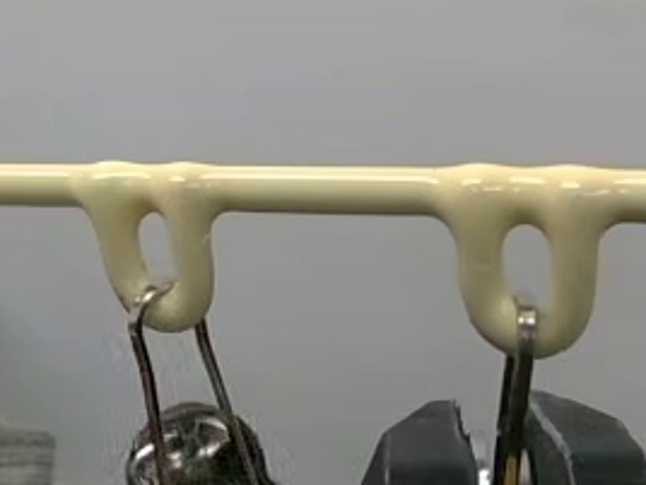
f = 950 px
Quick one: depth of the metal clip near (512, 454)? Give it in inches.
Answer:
3.6 in
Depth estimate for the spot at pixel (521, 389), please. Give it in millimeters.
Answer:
93 mm
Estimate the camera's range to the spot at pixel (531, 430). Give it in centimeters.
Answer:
8.9 cm
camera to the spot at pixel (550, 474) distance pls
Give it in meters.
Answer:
0.080 m
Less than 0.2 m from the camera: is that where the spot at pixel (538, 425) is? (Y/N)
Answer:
Y
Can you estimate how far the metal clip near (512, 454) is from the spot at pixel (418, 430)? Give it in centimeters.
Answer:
1.2 cm
